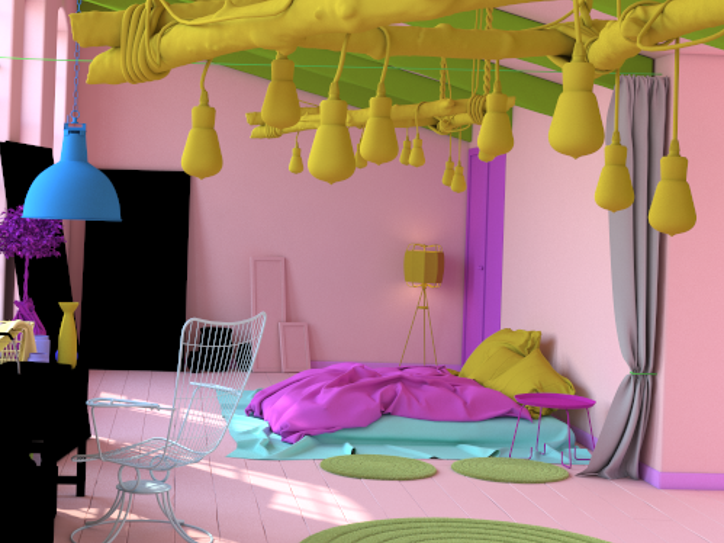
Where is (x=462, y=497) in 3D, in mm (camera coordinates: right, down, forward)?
(628, 1430, 8347)

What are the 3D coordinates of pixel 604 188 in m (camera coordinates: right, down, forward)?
(0.63, -0.22, 3.42)

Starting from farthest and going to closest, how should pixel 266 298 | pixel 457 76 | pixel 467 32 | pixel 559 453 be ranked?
1. pixel 266 298
2. pixel 457 76
3. pixel 559 453
4. pixel 467 32

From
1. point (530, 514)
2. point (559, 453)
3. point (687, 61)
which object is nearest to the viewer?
point (530, 514)

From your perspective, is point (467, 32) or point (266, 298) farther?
point (266, 298)

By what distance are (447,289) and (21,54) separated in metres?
6.84

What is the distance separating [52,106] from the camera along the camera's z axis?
11699 millimetres

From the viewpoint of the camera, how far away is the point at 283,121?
3.20 meters

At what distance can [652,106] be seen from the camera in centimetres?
889

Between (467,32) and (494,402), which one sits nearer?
(467,32)

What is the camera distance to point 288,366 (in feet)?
47.1

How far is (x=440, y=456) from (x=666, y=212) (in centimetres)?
699

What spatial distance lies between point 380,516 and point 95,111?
7.86 meters

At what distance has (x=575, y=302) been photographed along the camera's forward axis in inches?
426

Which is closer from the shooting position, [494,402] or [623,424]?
[623,424]

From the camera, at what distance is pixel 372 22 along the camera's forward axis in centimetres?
255

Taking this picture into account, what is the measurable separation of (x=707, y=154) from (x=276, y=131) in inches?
115

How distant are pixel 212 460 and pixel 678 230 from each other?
662cm

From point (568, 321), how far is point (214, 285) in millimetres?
4829

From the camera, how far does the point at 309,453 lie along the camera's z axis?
9.55m

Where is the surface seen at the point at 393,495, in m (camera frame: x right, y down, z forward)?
(0.19, 1.41, 8.27)

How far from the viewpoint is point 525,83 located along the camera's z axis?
11.1m

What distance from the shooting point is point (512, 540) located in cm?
705
